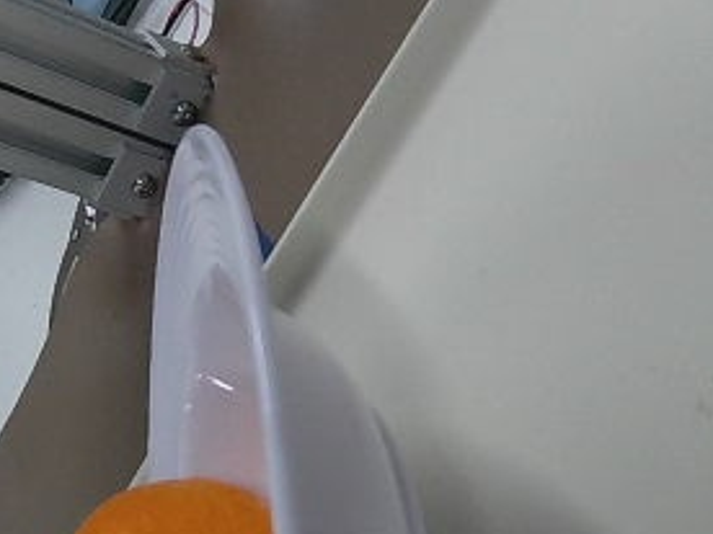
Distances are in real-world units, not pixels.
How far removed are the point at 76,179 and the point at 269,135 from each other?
81 millimetres

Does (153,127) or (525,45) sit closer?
(525,45)

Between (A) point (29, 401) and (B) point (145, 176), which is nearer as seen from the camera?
(B) point (145, 176)

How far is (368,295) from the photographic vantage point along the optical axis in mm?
352

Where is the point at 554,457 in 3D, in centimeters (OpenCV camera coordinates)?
(4.5, 4.4, 28.5)

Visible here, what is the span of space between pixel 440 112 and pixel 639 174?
2.99 inches

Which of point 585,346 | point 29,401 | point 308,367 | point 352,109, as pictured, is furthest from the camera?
point 29,401

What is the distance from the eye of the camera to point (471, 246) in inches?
12.80

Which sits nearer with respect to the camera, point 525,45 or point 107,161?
point 525,45

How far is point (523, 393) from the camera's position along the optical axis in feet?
0.975

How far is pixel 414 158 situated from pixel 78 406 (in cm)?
19.1

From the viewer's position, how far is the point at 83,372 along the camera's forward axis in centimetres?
47.1

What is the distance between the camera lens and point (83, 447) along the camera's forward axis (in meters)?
0.455

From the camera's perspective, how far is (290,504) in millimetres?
156

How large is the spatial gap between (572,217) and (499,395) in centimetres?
4.7

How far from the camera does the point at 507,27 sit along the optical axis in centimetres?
33.8

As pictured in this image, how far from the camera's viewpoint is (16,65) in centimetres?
41.2

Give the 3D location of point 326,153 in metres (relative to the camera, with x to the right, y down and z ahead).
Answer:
(-0.010, -0.037, 0.390)

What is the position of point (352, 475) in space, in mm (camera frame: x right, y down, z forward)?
(-1, 29, 169)

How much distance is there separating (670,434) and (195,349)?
10.8 centimetres

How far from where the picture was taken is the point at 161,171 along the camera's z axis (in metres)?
0.454

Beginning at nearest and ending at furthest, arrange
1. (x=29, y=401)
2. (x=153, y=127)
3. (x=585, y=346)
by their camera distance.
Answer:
(x=585, y=346), (x=153, y=127), (x=29, y=401)

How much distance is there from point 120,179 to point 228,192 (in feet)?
0.692
